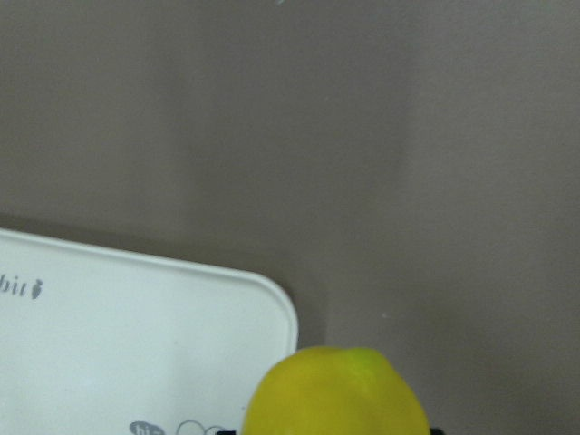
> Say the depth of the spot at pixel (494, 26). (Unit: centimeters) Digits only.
22.2
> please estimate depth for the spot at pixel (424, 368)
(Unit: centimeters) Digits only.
26.5
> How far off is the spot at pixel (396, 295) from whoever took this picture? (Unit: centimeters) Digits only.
26.0
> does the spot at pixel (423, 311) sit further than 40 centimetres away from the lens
no
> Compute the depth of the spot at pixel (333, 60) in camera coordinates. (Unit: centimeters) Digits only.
24.1
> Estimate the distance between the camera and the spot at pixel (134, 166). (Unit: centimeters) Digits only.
27.6
